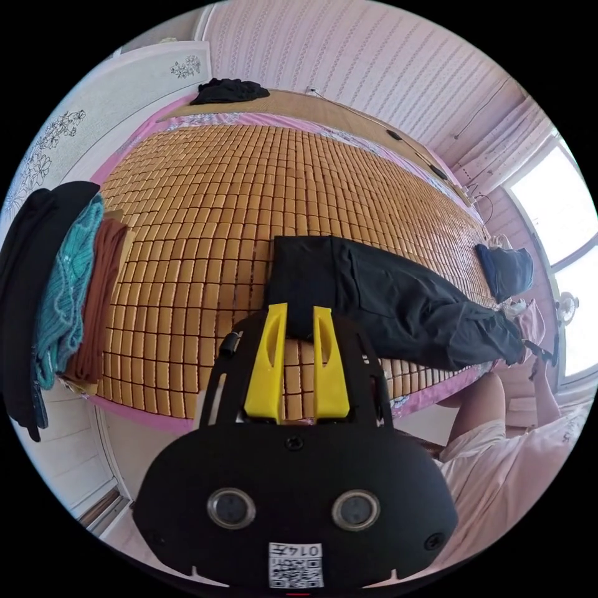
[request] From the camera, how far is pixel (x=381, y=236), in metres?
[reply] The depth is 0.364 metres.
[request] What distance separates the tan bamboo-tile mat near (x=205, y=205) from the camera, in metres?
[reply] Roughly 0.276 metres from the viewpoint.
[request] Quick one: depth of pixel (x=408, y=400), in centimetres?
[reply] It's roughly 27.6 centimetres from the lens.
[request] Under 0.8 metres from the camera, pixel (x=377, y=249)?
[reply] yes
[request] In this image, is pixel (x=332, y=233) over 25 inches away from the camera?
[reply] no
